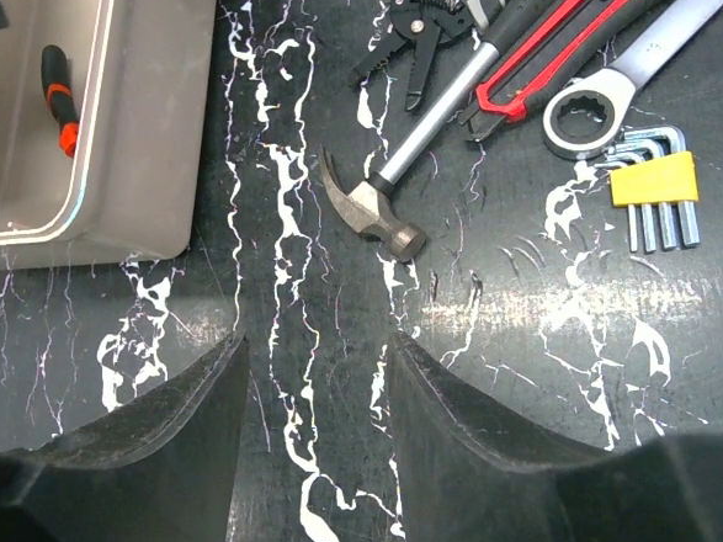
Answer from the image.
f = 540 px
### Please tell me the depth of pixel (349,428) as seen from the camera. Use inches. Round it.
About 11 inches

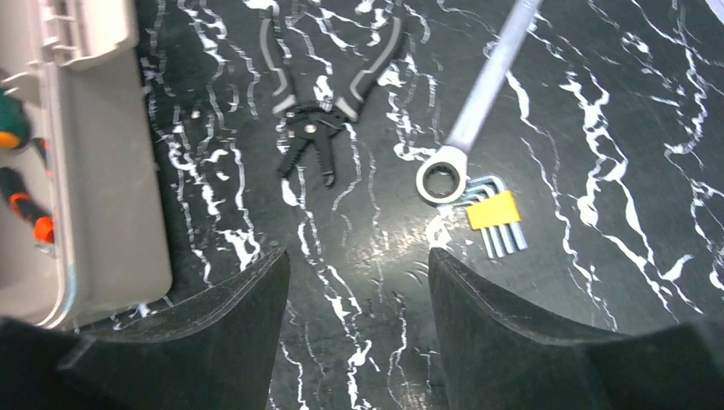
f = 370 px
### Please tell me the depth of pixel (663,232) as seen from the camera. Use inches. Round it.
About 10 inches

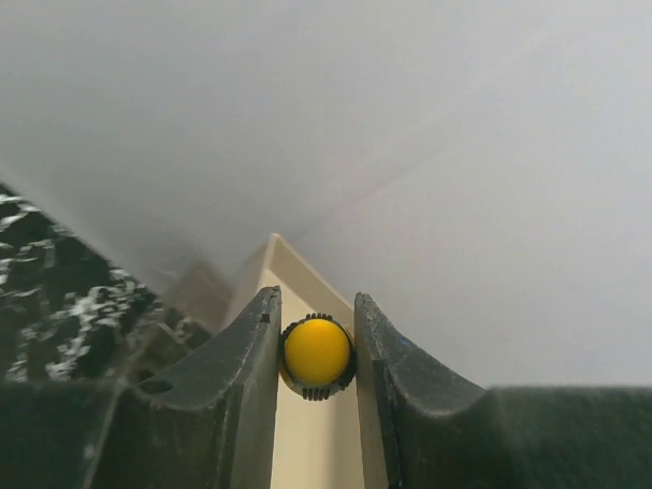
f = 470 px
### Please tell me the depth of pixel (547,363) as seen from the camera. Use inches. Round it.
About 30 inches

